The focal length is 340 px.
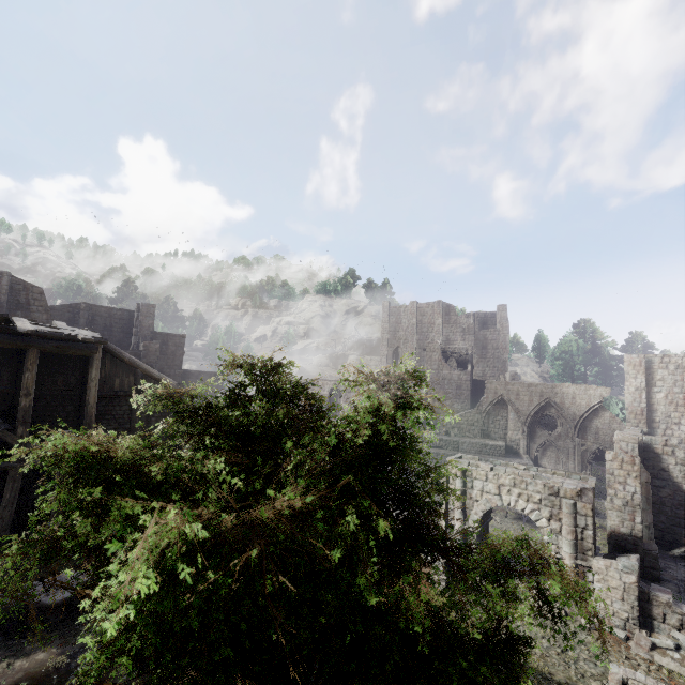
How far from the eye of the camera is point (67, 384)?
17.1 metres

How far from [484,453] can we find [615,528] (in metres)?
14.9

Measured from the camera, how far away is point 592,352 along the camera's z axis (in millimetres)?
63750

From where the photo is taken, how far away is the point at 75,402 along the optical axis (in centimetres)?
1728

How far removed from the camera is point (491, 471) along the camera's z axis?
53.4 feet

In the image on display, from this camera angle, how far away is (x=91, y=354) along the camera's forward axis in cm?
1611

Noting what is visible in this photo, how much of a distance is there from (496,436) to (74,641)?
3375 cm

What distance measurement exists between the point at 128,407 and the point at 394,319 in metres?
47.4

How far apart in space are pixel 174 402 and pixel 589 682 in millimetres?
14445

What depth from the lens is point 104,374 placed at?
60.0 ft

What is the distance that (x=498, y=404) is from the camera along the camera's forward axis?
34.7 m

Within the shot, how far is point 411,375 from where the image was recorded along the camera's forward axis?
20.4 feet

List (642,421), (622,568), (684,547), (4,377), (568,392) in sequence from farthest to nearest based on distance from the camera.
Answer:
(568,392)
(642,421)
(684,547)
(4,377)
(622,568)

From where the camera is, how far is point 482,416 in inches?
1385

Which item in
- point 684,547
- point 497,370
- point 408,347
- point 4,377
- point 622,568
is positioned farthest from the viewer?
point 408,347

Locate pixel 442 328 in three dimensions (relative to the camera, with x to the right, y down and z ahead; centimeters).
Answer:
(1673, -242, 5725)

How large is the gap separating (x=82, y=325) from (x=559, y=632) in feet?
138

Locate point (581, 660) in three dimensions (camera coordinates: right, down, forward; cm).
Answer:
(780, 1038, 1116)

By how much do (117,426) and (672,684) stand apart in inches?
962

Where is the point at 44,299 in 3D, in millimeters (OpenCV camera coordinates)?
(-22628, -3291, 26000)

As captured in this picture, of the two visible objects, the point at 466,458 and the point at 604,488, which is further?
the point at 604,488

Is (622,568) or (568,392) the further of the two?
(568,392)
